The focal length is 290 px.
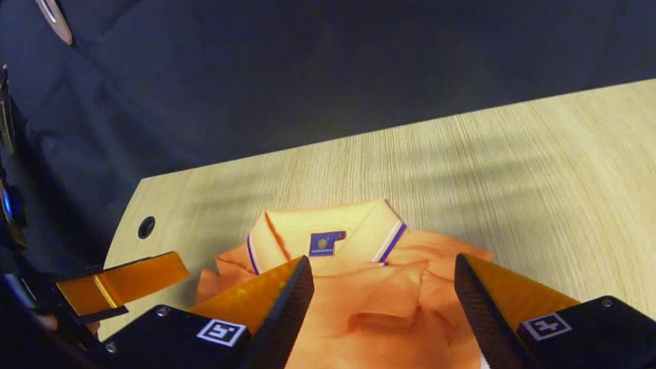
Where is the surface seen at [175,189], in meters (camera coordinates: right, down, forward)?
(-0.288, 0.022, 0.478)

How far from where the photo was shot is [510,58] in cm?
22.7

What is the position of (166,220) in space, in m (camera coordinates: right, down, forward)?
(-0.279, 0.080, 0.425)

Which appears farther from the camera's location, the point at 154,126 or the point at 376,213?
the point at 154,126

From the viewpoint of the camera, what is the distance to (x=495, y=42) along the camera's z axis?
0.213 metres

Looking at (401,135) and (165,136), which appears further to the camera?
(165,136)

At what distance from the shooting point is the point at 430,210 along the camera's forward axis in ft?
0.853

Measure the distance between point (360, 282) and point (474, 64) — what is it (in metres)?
0.273

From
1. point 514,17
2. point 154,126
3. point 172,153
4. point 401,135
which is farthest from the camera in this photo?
point 172,153

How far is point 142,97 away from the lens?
0.346 m

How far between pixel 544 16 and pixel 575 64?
0.326ft

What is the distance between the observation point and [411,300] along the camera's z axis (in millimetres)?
203

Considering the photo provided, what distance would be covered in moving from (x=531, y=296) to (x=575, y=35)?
0.989ft

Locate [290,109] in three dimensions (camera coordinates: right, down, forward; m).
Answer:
(-0.049, -0.104, 0.342)

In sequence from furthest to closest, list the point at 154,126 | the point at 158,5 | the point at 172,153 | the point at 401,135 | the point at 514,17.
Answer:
1. the point at 172,153
2. the point at 154,126
3. the point at 401,135
4. the point at 158,5
5. the point at 514,17

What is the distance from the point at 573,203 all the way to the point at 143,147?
665mm

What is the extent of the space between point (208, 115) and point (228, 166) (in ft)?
0.371

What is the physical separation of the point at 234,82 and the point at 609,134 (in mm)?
463

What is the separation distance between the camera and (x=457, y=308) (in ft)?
0.605

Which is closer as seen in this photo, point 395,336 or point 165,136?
point 395,336

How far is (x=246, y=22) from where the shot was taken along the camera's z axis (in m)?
0.230

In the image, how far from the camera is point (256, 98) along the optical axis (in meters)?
0.330

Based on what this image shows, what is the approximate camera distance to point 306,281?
5.73 inches
